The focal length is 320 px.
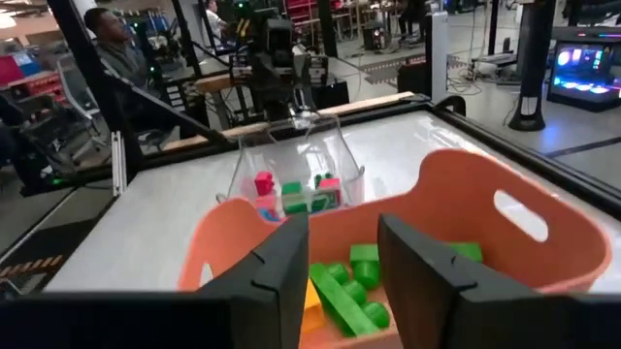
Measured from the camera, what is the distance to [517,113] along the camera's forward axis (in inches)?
110.33

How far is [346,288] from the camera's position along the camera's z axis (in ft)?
0.990

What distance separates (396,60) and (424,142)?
388.8 cm

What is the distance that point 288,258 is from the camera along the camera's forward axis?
0.229ft

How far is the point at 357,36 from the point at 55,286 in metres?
4.894

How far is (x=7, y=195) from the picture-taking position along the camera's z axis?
2653 millimetres

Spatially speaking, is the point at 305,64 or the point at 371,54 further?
the point at 371,54

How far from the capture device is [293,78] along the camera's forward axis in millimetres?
567

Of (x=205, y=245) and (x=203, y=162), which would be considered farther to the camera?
(x=203, y=162)

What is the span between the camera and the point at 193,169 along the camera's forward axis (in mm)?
699

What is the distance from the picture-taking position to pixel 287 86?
0.560 meters

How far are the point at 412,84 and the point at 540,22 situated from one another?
123.5 cm

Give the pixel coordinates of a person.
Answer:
(122, 48)

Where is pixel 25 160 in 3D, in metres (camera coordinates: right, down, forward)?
(-0.655, -0.035, 0.712)

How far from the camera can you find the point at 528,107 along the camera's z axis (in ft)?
8.921

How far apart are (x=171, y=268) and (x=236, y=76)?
34.3 cm

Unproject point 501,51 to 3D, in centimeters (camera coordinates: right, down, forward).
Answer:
(251.4, -164.3, 412.1)

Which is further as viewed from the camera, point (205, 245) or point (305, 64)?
point (305, 64)
